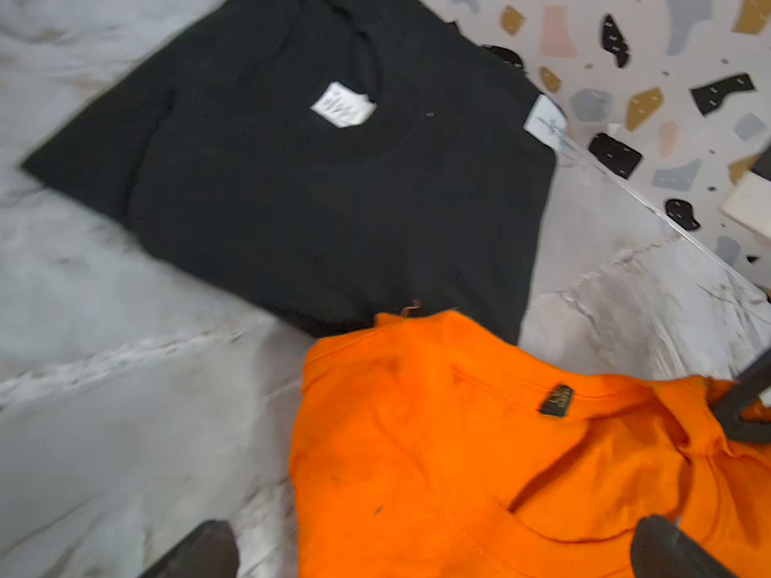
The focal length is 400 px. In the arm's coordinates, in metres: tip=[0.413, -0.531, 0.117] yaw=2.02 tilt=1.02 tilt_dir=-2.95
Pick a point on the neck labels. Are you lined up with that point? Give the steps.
Neck labels: at (342, 105)
Where the gripper would land if it went straight down: (368, 537)
Error right in the image ≈ -0.034 m
Error up in the image ≈ 0.214 m
Image right, in the arm's axes = (cos(yaw), sin(yaw)) = (cos(2.02), sin(2.02)) = (-0.434, 0.901)
Image up, in the arm's axes = (-sin(yaw), cos(yaw)) = (-0.901, -0.434)
Move = error right × image right + error up × image up = -0.034 × (-0.434, 0.901) + 0.214 × (-0.901, -0.434) = (-0.178, -0.124) m
Target = tip + move = (0.413, -0.531) + (-0.178, -0.124) = (0.235, -0.655) m
Distance to move = √((-0.178)² + (-0.124)²) = 0.217 m
Lined up (within 0.02 m)? 0.217 ≥ 0.02, so no
